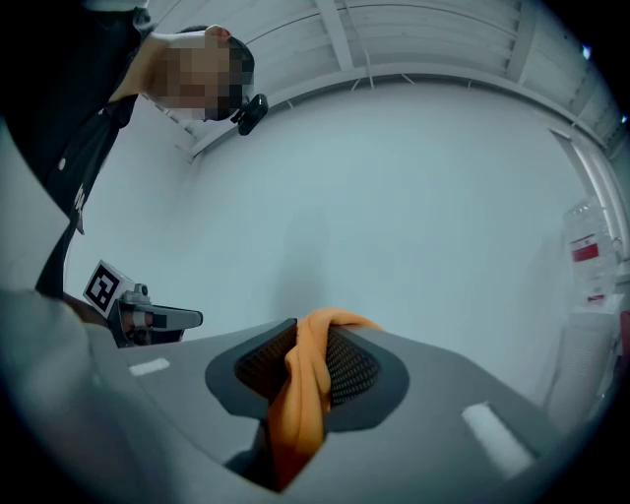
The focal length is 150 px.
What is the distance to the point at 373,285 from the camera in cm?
56.2

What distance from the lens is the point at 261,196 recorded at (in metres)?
0.89

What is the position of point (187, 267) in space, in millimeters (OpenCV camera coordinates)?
(-1035, 144, 996)

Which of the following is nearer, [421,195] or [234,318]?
[421,195]

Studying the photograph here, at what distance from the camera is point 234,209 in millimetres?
944

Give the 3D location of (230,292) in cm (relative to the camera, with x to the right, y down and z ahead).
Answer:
(-49.0, 25.4, 78.9)

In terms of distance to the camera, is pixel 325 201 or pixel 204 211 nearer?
pixel 325 201

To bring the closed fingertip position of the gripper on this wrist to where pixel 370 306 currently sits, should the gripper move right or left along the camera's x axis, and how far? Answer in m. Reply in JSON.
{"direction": "right", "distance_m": 0.229}

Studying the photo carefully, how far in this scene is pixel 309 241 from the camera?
703 mm

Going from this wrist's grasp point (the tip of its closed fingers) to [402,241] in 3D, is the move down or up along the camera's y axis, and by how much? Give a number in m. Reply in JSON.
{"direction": "up", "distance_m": 0.086}

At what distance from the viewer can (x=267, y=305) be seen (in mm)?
697

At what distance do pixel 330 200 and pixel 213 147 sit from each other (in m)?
1.79

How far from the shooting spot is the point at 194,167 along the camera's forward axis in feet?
4.49

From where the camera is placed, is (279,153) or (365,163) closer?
(365,163)

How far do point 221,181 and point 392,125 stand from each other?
53.11 inches

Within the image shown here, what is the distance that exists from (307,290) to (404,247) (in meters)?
0.45

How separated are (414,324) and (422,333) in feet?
0.16

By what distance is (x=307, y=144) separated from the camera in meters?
0.87

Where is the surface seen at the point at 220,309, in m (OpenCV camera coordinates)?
(-0.578, 0.368, 0.788)

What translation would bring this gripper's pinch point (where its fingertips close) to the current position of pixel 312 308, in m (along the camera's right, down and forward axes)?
(-0.001, 0.205, 0.518)

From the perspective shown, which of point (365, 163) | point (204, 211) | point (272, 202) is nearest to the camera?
point (365, 163)

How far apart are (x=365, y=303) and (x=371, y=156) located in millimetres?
742

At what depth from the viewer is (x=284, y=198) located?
0.82 m

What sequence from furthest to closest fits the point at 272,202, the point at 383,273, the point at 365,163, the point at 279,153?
the point at 279,153 → the point at 272,202 → the point at 365,163 → the point at 383,273

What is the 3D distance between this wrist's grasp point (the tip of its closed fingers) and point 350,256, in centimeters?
54.1

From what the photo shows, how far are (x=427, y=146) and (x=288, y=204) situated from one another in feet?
2.77

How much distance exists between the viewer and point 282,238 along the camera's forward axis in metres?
0.76
